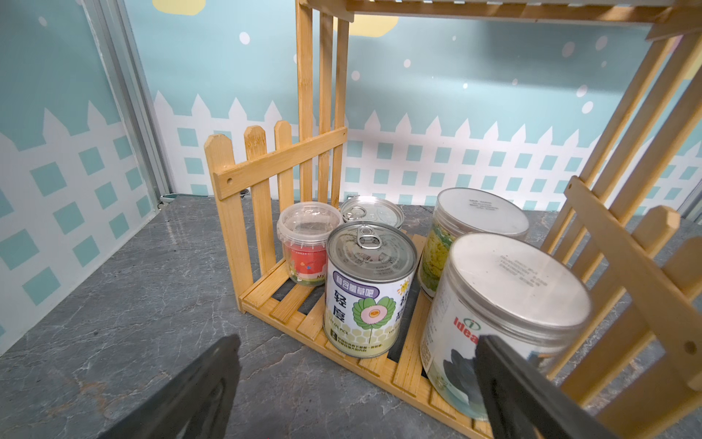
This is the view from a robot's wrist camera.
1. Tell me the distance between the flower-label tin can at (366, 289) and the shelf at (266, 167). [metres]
0.137 m
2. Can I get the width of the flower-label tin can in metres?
0.065 m
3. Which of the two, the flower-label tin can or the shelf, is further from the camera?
the shelf
